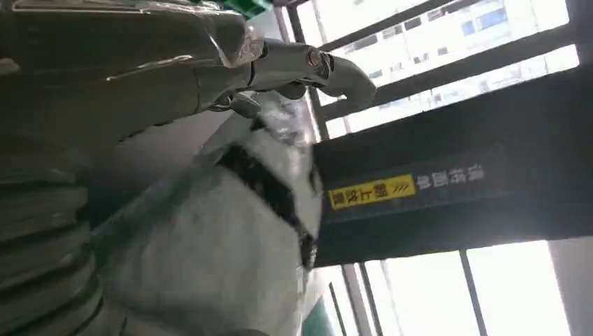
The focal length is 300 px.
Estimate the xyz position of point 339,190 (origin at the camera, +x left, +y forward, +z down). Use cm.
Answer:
(-5.7, 39.7, 2.7)

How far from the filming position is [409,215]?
0.364m

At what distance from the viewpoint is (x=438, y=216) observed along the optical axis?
0.349 m

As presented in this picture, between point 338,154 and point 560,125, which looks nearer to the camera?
point 560,125

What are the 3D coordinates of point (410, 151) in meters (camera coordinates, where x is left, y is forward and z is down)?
(-0.133, 0.349, -0.021)

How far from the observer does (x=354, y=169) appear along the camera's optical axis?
15.09 inches

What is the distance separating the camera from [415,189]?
35.6 centimetres

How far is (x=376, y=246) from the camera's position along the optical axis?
0.389 m

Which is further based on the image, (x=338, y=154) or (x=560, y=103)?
(x=338, y=154)

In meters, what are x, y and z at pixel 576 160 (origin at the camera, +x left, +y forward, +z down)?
(-0.266, 0.284, -0.009)

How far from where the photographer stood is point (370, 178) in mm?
376

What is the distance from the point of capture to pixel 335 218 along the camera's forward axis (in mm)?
406

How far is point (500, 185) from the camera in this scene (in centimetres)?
31.6

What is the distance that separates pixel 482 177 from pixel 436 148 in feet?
0.183

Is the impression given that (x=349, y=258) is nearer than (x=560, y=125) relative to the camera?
No

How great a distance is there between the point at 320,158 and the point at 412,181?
0.384ft

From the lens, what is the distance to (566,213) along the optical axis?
0.295m

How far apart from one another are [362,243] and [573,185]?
8.84 inches

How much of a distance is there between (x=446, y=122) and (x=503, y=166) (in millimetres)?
71

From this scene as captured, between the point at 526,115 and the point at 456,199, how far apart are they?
0.107 meters
